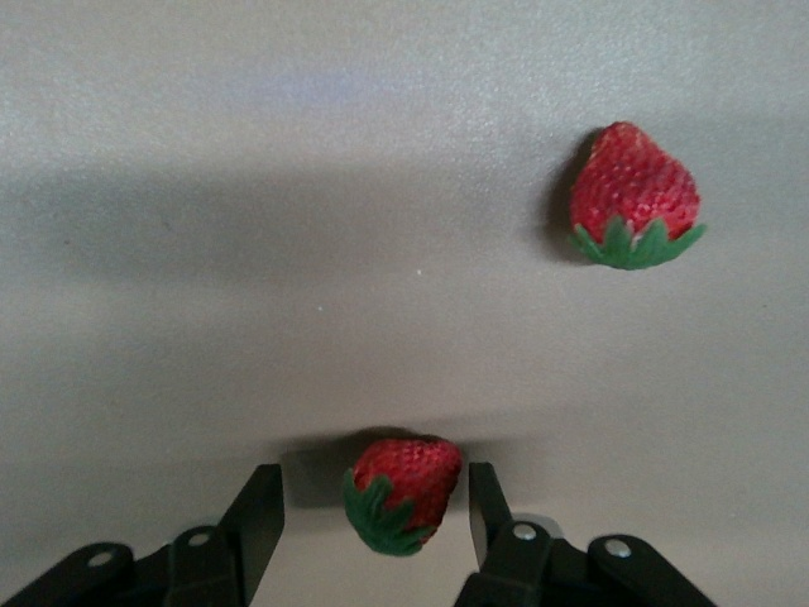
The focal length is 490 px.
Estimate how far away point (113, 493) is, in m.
0.156
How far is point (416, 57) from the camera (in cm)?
12.3
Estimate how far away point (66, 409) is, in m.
0.146
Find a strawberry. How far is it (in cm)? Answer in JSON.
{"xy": [636, 199], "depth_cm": 11.3}
